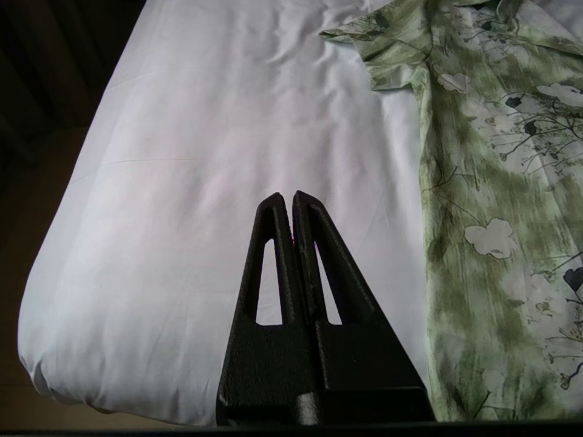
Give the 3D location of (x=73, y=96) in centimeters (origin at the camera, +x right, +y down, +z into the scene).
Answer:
(-79.2, -44.2, 135.7)

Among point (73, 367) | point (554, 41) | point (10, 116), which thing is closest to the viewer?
point (73, 367)

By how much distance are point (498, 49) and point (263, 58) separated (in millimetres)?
312

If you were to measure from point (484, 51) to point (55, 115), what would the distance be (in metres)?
1.450

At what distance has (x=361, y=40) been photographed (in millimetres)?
526

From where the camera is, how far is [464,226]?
37.1cm

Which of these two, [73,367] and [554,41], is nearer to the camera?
[73,367]

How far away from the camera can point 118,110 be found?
0.434 metres

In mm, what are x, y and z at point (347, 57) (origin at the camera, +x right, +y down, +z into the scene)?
(72, -213, 534)

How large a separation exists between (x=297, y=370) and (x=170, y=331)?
24.8cm

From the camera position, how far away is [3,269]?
1.058 m

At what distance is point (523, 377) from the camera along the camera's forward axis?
12.04 inches

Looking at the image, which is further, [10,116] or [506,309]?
[10,116]

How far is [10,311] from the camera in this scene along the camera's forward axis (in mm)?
986

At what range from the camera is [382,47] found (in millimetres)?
520

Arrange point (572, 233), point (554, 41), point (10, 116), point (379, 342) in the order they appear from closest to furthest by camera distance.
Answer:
1. point (379, 342)
2. point (572, 233)
3. point (554, 41)
4. point (10, 116)

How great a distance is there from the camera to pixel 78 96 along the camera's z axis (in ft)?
4.529

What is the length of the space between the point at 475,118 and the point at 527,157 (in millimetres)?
72

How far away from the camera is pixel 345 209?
1.234 ft

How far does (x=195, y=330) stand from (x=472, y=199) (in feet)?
0.923

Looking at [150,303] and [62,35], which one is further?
[62,35]

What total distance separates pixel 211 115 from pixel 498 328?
1.132 ft

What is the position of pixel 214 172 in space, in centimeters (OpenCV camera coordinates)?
(-7.8, -4.6, 38.9)
